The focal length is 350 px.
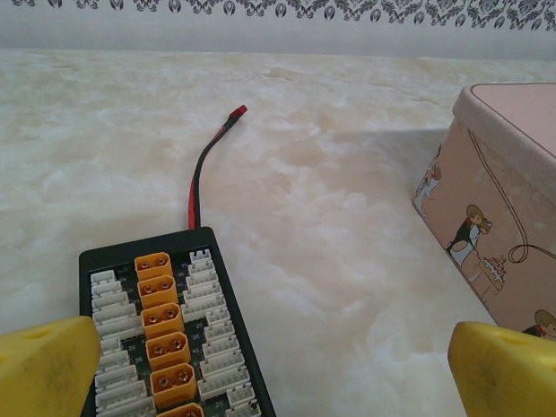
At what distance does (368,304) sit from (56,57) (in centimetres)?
38.7

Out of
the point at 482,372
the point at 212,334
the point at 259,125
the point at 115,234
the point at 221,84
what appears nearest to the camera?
the point at 482,372

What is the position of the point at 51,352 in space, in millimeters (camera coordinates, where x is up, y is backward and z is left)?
(-31, -74, 48)

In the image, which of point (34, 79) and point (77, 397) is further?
point (34, 79)

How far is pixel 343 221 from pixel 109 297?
0.145 meters

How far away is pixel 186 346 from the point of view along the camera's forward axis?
13.8 cm

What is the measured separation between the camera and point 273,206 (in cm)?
23.6

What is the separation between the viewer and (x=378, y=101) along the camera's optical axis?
36.0cm

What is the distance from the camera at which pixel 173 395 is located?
127mm

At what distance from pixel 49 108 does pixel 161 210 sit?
0.531ft

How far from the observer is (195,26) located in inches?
15.80

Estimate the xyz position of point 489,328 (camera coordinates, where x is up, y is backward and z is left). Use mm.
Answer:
(-29, -85, -51)

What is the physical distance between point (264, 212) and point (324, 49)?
1.008ft

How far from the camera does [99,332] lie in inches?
5.76

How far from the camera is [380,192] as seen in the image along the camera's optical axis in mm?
258

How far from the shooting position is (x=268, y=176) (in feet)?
0.845

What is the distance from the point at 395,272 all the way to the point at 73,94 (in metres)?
0.307

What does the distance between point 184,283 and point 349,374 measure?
89 millimetres

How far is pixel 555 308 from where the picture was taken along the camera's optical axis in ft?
0.510

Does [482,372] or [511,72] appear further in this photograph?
[511,72]

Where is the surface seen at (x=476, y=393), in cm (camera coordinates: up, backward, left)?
(-4.4, -8.4, -4.7)

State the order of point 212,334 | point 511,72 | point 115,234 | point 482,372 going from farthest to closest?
point 511,72 > point 115,234 > point 212,334 > point 482,372
